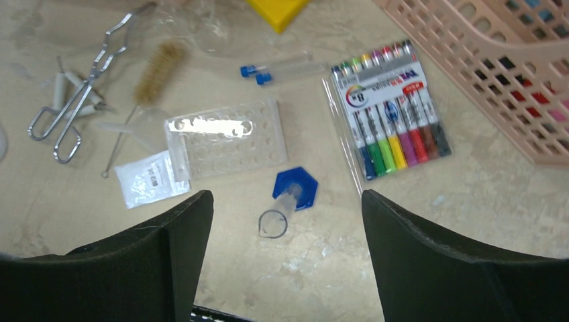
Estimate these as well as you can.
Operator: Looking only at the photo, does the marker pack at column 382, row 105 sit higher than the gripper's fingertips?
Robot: Yep
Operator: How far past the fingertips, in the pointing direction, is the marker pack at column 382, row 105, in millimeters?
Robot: 181
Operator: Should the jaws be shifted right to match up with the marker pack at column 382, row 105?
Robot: Yep
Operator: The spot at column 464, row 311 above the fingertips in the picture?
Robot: Nope
